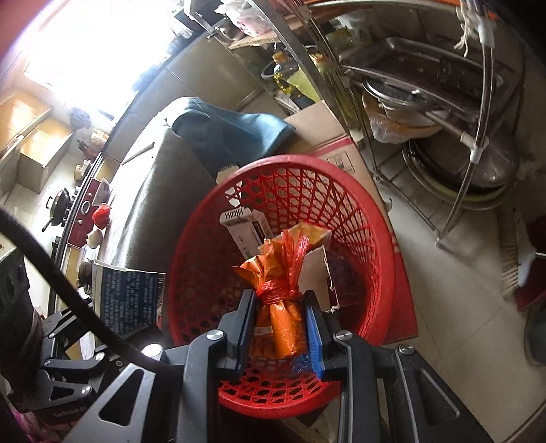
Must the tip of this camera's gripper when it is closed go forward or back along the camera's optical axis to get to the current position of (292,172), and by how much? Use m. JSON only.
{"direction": "forward", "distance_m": 0.070}

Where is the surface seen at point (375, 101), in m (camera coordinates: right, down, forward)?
(0.250, -0.350, 0.399)

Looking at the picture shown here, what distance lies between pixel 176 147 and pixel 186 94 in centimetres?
142.5

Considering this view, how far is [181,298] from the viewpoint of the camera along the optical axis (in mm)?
231

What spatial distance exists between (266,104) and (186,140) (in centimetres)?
133.2

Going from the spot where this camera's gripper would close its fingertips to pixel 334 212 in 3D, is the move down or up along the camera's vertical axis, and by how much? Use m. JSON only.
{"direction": "up", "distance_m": 0.066}

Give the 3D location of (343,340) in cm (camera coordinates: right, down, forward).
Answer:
(2.7, 4.0, 7.4)

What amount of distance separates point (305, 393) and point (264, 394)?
0.165 ft

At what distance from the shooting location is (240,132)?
383mm

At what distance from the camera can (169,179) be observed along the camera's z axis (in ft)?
0.784

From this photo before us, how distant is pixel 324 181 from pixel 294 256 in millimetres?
94

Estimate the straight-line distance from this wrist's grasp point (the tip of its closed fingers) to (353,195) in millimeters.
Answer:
90

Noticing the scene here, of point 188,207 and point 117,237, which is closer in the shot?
point 188,207

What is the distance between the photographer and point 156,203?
0.228 metres

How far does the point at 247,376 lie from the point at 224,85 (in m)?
1.701

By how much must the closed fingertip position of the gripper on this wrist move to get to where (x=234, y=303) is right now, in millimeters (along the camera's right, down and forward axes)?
(-60, 53, 154)

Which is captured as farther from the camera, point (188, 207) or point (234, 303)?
point (234, 303)

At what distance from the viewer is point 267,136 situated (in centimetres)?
39.1

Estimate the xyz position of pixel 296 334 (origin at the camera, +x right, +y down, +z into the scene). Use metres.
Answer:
(0.010, 0.046, 0.095)

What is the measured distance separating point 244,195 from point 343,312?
0.169 meters

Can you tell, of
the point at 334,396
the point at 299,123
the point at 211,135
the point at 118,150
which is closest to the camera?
the point at 334,396

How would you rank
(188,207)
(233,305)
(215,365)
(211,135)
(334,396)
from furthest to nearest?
(211,135) → (233,305) → (188,207) → (334,396) → (215,365)

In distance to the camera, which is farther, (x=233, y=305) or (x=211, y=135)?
(x=211, y=135)

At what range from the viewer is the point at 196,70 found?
41.28 inches

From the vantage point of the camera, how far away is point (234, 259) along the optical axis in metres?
0.289

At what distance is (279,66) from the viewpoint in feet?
1.815

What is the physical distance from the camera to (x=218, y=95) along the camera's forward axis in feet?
4.163
